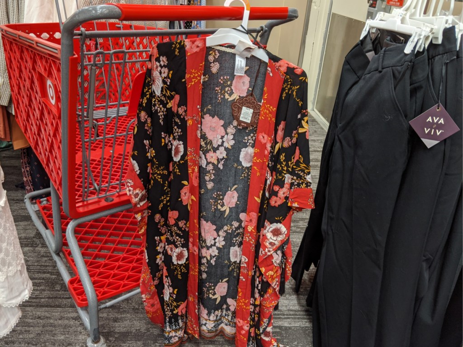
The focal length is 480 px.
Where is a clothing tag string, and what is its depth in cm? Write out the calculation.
Position in the image: (442, 82)
Edge pixels: (437, 110), (447, 60)
Apparent span = √((447 − 437)² + (110 − 60)²) = 51 px
Physical span ≈ 10.4 cm
Depth = focal length × physical span / apparent span = 480 × 10.4 / 51 = 97.9 cm
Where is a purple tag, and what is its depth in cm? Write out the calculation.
Position in the image: (434, 125)
Edge pixels: (413, 129), (454, 121)
Apparent span = √((454 − 413)² + (129 − 121)²) = 42 px
Physical span ≈ 8.5 cm
Depth = focal length × physical span / apparent span = 480 × 8.5 / 42 = 97.1 cm
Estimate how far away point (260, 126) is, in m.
1.02
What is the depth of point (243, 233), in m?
1.16
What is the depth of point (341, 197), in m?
1.15
